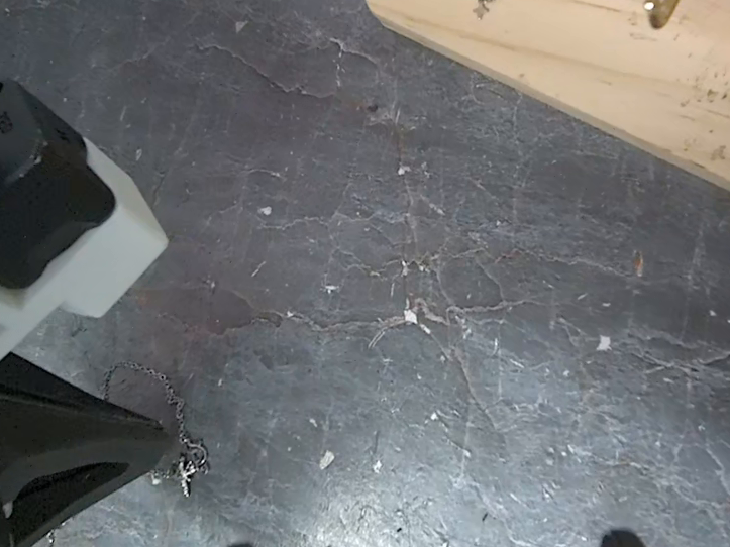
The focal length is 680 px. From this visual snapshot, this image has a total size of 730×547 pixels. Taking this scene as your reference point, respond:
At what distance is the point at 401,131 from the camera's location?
0.805 feet

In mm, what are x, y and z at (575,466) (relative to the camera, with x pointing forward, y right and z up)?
(207, 65, -54)

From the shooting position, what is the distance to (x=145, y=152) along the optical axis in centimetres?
29.9

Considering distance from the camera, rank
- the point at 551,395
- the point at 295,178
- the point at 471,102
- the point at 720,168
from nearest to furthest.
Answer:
the point at 720,168 < the point at 551,395 < the point at 471,102 < the point at 295,178

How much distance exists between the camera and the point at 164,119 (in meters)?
0.297

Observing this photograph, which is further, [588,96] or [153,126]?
[153,126]

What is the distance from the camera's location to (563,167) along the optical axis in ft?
0.713

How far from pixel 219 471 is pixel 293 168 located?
4.30 inches

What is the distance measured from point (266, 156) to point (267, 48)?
4.3cm

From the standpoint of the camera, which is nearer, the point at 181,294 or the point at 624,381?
the point at 624,381

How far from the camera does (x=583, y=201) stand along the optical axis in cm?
21.4

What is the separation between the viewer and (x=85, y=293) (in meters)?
0.177

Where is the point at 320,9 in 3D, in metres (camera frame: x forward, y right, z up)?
(0.267, -0.017, 0.100)

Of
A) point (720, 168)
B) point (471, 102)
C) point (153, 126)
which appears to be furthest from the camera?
point (153, 126)

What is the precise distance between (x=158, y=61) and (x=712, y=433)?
0.256 meters

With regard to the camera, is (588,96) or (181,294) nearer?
(588,96)

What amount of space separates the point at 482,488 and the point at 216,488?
0.334 feet

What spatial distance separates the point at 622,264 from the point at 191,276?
0.545 ft

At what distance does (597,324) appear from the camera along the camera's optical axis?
20.8 cm

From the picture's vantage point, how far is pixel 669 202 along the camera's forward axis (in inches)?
7.95

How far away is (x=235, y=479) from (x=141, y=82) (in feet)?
0.539

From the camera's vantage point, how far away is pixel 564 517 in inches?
8.14

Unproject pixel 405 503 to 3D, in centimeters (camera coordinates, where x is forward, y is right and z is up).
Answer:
(23.0, 1.5, -6.9)
